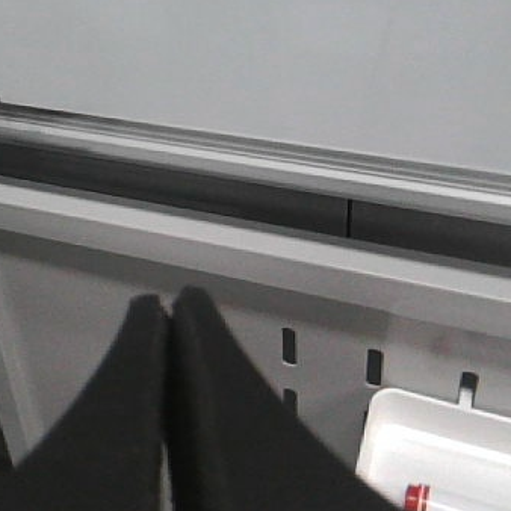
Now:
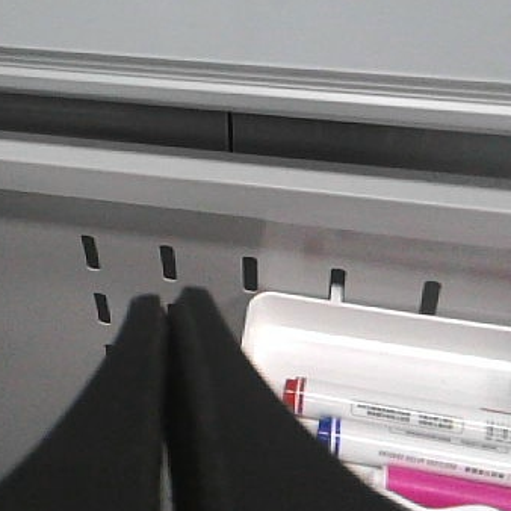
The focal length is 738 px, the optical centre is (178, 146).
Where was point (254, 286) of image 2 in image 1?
[378, 381]
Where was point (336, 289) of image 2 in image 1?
[466, 394]
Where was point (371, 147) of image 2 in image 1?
out of view
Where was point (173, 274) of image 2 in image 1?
[292, 358]
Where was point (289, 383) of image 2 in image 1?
[411, 489]
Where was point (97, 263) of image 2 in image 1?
hidden
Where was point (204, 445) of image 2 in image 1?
on the gripper
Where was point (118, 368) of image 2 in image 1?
on the gripper
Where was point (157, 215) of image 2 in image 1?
[281, 296]
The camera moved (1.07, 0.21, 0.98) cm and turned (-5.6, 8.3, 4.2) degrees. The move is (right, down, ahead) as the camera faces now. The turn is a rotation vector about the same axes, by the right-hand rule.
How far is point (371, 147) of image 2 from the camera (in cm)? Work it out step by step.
In image 1: out of view, so can't triangulate
Depth by eye ~ 28.9 cm
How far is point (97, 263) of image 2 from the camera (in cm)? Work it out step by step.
In image 1: hidden, so can't triangulate
Depth by eye ~ 37.5 cm
